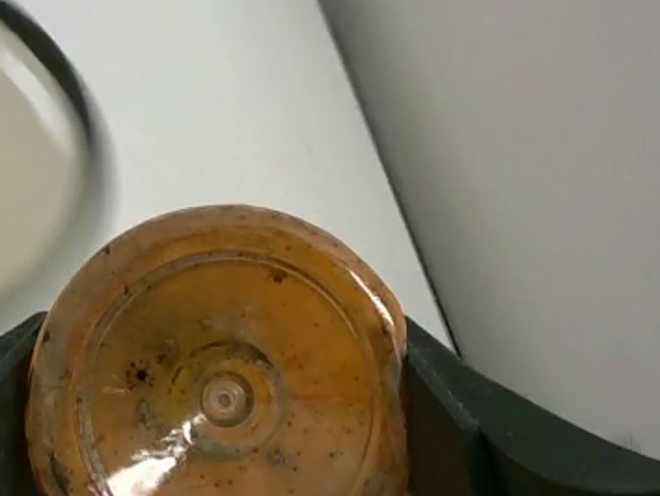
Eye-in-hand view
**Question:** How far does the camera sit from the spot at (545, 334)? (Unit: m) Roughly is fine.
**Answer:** 0.79

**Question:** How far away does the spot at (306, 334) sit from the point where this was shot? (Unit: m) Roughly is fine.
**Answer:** 0.12

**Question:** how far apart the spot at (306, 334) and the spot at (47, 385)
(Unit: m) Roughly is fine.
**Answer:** 0.04

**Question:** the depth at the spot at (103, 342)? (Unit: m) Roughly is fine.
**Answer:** 0.11

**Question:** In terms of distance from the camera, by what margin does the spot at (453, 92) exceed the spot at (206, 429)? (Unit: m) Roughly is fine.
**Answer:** 0.73

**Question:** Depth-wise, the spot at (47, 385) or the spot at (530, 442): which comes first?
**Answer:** spot at (530, 442)

